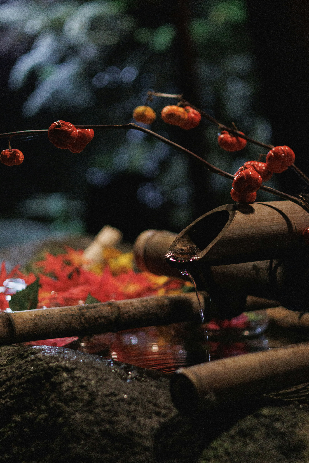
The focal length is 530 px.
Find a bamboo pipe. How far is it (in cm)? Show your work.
Position in the image: (154, 252)
Opposite edges: (145, 230), (164, 274)
Apparent span = sqrt((164 - 145)^2 + (274 - 230)^2) = 48 px
Actual span: about 6.5 cm
Distance = focal length * actual span / apparent span = 530 * 6.5 / 48 = 71.8 cm
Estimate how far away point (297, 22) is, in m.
0.70
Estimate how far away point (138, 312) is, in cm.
56.1
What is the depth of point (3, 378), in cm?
46.4
